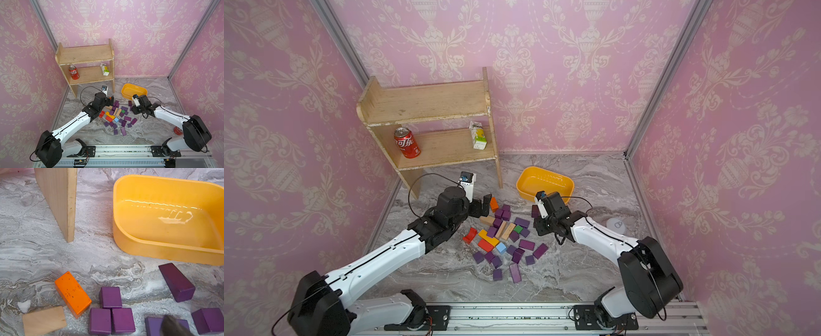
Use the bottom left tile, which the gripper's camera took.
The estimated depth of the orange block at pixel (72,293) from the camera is twenty-eight centimetres.
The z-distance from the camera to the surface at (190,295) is thirty-five centimetres.
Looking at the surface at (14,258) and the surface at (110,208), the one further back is the surface at (110,208).
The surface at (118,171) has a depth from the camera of forty-nine centimetres.
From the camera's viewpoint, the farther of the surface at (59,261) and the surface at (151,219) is the surface at (151,219).
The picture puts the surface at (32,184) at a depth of forty-one centimetres.
